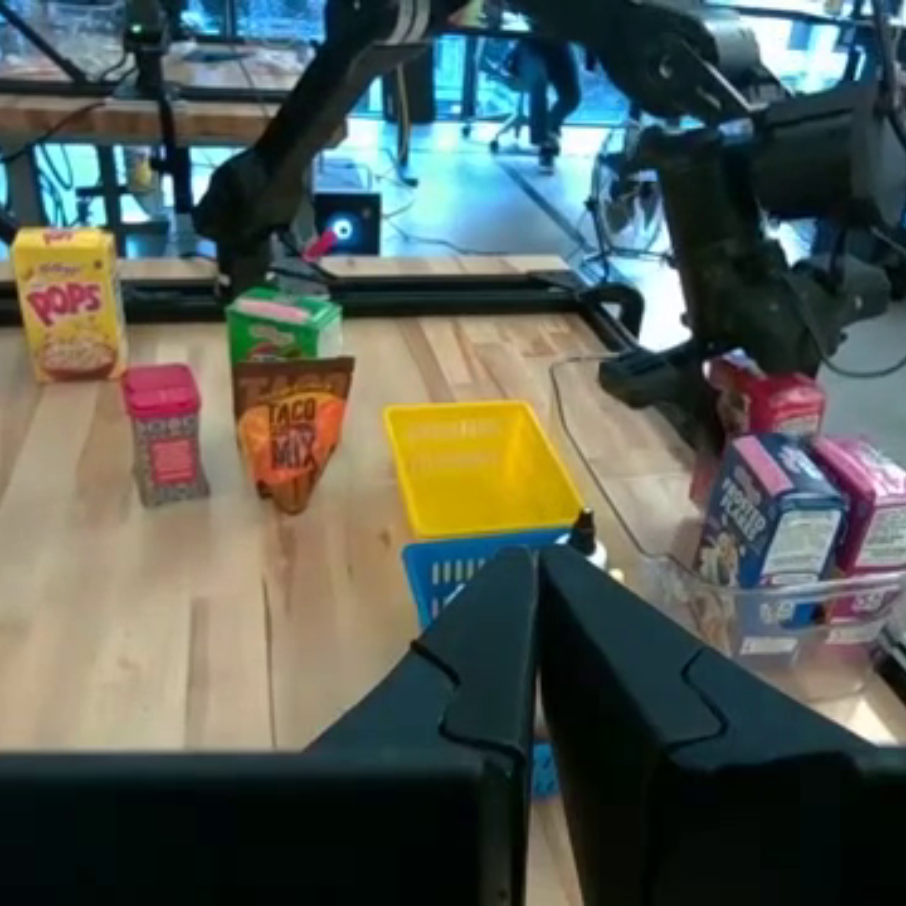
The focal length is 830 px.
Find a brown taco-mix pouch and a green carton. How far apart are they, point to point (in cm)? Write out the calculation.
Brown taco-mix pouch: pixel (290, 393), depth: about 54.5 cm
Green carton: pixel (285, 325), depth: about 57.4 cm
Offset across the image: about 5.1 cm
Depth offset = 57.4 - 54.5 = 2.9 cm
Distance = sqrt(offset across the image^2 + depth offset^2) = sqrt(5.1^2 + 2.9^2) = 5.9 cm
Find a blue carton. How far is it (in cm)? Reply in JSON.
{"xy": [776, 507], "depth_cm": 42.1}
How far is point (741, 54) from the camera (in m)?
0.446
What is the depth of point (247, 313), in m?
0.578
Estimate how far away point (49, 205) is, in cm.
164.2
